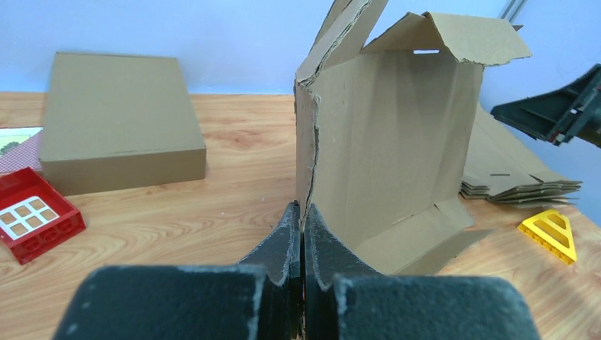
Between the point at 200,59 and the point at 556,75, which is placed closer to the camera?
the point at 200,59

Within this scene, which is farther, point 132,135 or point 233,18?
point 233,18

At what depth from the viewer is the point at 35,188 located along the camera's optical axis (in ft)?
1.190

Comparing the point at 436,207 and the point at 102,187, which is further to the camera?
the point at 436,207

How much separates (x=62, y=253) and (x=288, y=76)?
0.525 metres

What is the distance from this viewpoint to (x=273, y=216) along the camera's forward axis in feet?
1.434

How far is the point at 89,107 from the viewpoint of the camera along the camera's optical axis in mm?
411

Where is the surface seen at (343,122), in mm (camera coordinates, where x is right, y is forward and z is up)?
(37, 304, 50)

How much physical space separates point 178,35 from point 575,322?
2.555 ft

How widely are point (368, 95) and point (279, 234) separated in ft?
0.811

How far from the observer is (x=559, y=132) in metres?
0.397

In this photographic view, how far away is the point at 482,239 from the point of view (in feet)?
1.680

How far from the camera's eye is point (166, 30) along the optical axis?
531 millimetres

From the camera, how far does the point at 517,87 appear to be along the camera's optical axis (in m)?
0.804

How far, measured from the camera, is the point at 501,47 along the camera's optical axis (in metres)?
0.309

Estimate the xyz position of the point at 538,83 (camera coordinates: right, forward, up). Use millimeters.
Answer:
(588, 766, 228)

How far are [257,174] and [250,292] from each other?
0.463 metres

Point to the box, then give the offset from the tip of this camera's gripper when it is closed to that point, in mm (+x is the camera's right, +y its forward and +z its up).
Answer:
(397, 142), offset (114, 227, 55)
